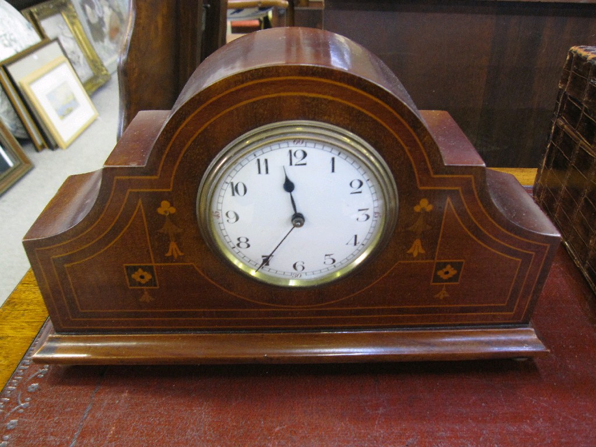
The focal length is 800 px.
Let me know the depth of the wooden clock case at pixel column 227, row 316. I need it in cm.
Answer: 44.8 centimetres
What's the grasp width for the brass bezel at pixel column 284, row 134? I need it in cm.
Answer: 9.8 centimetres
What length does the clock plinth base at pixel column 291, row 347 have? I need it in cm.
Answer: 28.2 centimetres
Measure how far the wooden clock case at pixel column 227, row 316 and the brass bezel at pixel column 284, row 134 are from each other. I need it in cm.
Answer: 11.6 centimetres
